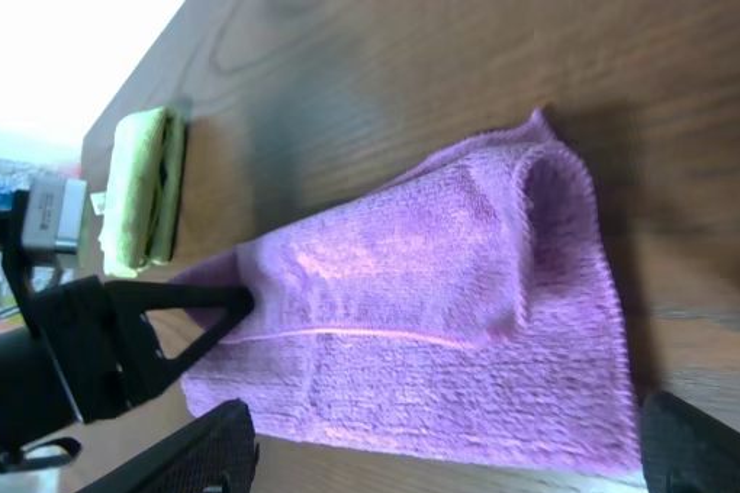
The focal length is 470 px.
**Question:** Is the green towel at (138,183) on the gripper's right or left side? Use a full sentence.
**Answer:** Relative to the end effector, the green towel falls on the left.

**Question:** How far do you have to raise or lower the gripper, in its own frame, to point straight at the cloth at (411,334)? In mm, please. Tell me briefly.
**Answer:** It's 39 millimeters down.

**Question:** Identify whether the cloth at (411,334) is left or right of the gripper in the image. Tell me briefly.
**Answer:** Measured against the claw, the cloth lies left.

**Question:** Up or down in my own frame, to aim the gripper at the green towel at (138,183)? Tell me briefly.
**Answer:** The gripper should go down.

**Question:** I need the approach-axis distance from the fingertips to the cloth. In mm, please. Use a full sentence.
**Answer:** In the gripper's forward direction, the gap from the tips to the cloth measures 94 millimeters.

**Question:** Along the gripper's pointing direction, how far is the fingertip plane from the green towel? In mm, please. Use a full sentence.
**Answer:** Along where the gripper points, the separation between its tips and the green towel is 330 millimeters.

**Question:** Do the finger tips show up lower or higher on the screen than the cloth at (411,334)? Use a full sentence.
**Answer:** The finger tips are lower in the frame.

